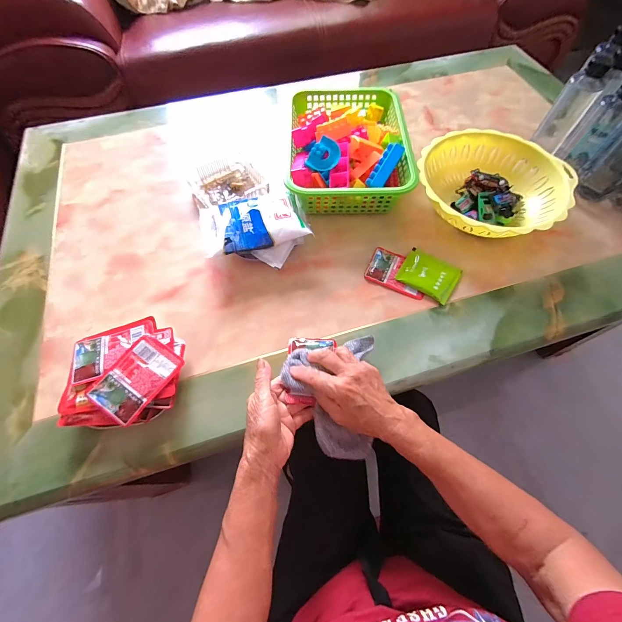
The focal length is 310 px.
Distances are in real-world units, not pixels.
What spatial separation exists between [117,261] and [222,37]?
0.994m

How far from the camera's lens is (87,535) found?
792 millimetres

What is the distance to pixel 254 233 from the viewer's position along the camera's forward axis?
1.595ft

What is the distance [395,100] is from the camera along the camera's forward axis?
0.604 metres

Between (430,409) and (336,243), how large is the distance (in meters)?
0.335

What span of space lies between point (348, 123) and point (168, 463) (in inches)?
23.11

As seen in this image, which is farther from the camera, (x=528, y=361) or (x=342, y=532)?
(x=528, y=361)

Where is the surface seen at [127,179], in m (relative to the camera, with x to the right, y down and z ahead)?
(-0.368, -0.265, 0.632)

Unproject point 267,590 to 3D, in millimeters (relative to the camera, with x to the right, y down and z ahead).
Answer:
(-41, 263, 296)

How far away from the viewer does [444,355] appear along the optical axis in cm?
45.3

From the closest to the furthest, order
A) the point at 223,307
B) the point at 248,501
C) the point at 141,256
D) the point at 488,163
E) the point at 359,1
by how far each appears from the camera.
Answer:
1. the point at 248,501
2. the point at 223,307
3. the point at 141,256
4. the point at 488,163
5. the point at 359,1

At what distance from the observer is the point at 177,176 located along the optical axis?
0.631m

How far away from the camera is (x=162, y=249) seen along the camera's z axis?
54.9cm

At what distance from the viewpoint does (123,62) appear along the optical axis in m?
1.014

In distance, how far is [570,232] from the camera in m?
0.554

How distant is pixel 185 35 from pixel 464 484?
4.783 feet

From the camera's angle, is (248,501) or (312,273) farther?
(312,273)

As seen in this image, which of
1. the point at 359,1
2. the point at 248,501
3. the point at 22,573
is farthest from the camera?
the point at 359,1

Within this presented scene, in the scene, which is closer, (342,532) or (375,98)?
(342,532)

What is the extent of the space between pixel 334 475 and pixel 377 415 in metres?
0.193

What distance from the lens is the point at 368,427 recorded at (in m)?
0.356

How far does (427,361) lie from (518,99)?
71.3cm

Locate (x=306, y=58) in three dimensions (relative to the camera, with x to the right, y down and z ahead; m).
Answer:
(-0.016, -0.993, 1.240)
